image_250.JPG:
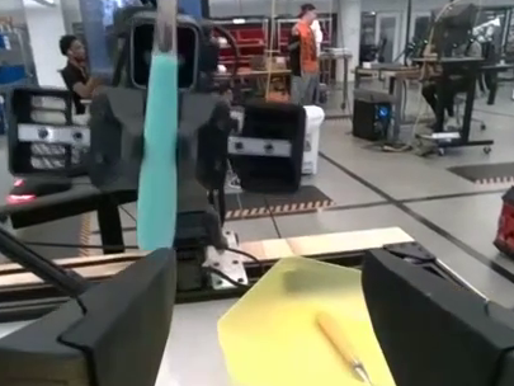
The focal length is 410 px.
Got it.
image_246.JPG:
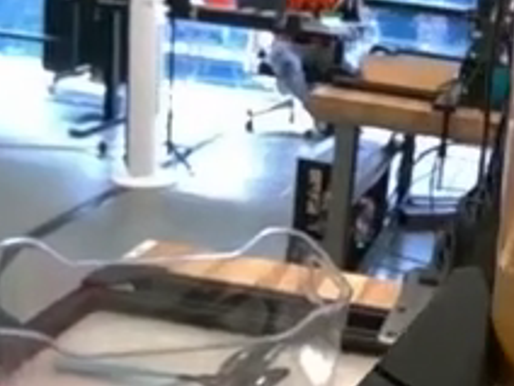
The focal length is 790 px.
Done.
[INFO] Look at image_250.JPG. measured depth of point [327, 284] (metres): 0.57
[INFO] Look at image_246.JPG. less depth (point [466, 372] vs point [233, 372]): point [466, 372]
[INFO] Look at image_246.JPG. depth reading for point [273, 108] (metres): 4.33
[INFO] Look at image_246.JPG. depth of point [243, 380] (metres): 0.64
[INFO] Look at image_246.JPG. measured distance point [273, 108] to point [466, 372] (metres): 4.28
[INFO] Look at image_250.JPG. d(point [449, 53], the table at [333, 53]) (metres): 1.42
